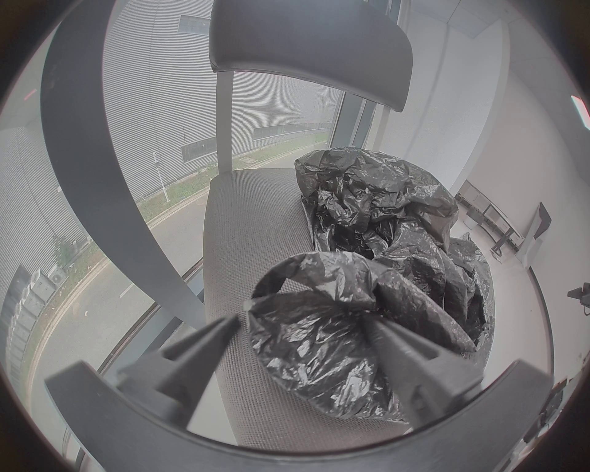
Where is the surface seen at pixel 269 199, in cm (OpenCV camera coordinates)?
(-3.4, -4.9, 20.7)

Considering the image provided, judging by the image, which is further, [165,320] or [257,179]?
[165,320]

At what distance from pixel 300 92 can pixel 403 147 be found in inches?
98.79

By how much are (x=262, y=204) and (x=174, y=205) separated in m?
0.33

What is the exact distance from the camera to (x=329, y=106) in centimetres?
89.3

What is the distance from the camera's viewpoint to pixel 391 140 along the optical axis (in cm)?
218.9

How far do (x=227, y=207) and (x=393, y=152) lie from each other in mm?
3080

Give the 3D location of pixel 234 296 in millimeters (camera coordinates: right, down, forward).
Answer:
(-47, 46, 114)

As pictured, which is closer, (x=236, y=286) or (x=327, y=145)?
(x=236, y=286)

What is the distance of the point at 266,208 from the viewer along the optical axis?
194 mm

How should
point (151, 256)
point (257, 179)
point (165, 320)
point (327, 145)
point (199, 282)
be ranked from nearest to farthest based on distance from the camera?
point (151, 256)
point (257, 179)
point (165, 320)
point (199, 282)
point (327, 145)

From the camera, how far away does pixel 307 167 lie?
6.74 inches

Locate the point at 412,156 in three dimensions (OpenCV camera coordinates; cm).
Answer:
(199.0, -136.6, 214.2)

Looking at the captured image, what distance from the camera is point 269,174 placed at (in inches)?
10.42

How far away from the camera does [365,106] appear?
1009mm

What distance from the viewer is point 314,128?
87.5 centimetres

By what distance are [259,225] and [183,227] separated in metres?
0.38

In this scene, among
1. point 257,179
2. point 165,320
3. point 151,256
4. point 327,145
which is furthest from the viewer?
point 327,145

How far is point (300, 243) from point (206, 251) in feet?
0.30

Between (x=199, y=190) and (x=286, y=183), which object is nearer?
(x=286, y=183)

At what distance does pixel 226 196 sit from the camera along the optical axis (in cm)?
20.5

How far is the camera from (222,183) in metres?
0.23

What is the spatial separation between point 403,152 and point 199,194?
305.5 cm
